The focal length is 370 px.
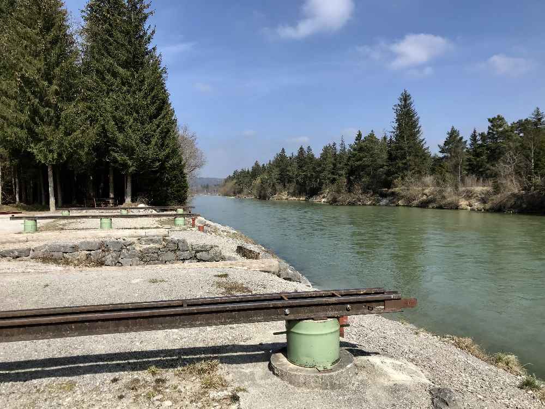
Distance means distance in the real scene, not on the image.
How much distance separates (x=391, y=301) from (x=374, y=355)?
1.09 metres

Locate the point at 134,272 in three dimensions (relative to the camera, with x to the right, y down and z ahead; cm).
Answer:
(-331, 163, 879)

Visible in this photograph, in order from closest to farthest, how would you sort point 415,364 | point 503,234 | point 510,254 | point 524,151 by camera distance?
point 415,364 → point 510,254 → point 503,234 → point 524,151

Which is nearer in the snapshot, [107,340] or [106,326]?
[106,326]

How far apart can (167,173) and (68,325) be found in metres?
28.2

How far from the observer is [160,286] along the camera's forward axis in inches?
305

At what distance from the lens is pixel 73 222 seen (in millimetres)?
16891

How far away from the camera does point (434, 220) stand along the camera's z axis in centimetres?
3291

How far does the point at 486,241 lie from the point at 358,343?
1803cm

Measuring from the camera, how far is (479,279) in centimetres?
1210

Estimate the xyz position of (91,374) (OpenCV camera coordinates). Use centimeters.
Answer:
(-192, 181, 391)

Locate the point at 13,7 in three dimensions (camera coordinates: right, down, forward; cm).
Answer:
(-1889, -1439, 2680)

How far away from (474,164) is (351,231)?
46.1 meters

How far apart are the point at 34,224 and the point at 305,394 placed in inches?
517

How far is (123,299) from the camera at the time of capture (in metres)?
6.79

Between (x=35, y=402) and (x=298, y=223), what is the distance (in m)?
29.0

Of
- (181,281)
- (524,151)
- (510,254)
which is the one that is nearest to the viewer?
(181,281)

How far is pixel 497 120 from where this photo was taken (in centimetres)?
6016

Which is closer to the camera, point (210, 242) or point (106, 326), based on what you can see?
point (106, 326)

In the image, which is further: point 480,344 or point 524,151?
point 524,151

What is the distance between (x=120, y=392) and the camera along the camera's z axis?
3557mm

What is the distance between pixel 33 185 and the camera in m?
31.3

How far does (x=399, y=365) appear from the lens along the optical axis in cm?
437
